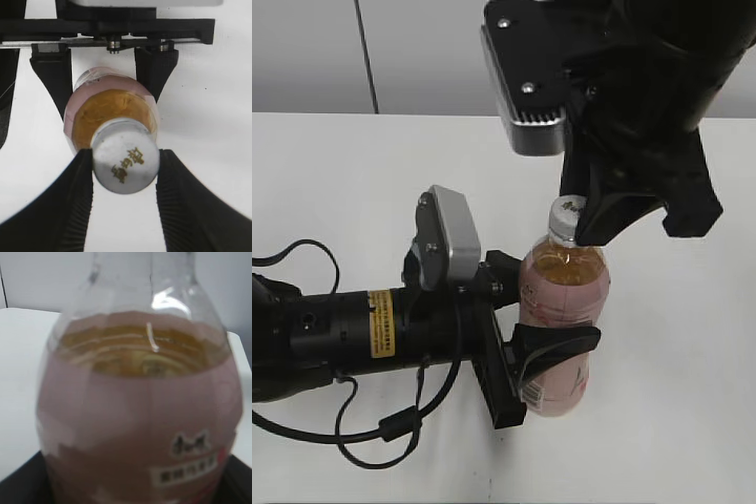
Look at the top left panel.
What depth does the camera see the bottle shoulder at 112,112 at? 135 mm.
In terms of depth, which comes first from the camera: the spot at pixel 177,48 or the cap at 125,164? The cap at 125,164.
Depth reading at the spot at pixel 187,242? 73 mm.
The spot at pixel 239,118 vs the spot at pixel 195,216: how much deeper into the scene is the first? 272 mm.
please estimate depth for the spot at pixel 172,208 93 mm.
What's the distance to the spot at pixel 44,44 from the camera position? 159 mm.
